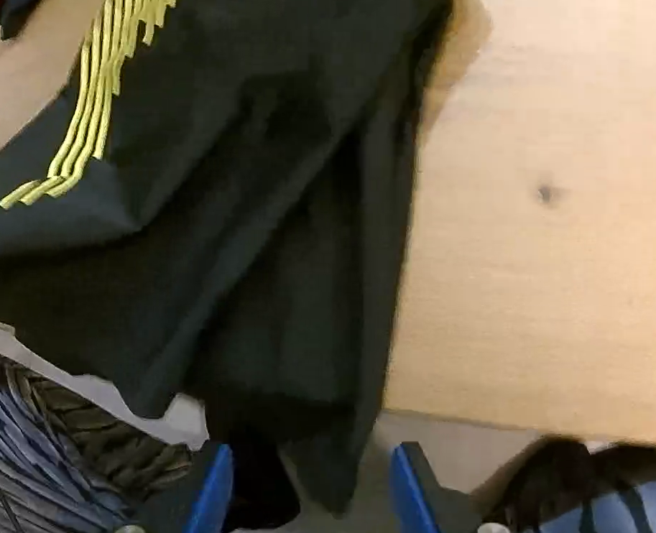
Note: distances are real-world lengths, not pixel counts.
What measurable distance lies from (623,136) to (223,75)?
171 mm

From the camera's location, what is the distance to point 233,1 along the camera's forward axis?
205 mm

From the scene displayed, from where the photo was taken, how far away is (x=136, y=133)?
8.22 inches

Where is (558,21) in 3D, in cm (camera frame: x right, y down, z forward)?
(9.7, -10.8, 15.0)

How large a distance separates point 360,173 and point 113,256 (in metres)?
0.104

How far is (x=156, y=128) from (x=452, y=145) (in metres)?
0.140

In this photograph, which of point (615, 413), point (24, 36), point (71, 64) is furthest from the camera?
point (24, 36)

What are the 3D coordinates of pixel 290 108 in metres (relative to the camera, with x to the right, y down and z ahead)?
(-0.015, -0.066, 0.176)

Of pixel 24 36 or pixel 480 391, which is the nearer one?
pixel 480 391

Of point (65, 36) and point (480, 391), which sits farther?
point (65, 36)

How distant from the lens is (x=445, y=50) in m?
0.165

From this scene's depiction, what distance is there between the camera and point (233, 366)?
0.522 feet

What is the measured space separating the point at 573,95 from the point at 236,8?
165 mm

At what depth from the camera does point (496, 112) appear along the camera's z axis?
0.152m

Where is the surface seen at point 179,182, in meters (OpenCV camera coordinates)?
(-0.062, -0.037, 0.179)

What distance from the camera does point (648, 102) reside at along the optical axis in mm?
130

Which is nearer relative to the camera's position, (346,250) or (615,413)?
(615,413)

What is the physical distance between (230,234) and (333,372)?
0.064m

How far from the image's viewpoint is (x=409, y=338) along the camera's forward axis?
146 millimetres

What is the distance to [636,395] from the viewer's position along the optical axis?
0.374 ft

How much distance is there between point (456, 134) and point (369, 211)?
0.147 feet

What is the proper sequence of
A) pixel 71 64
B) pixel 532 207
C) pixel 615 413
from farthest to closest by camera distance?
pixel 71 64
pixel 532 207
pixel 615 413

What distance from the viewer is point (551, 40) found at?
0.149m
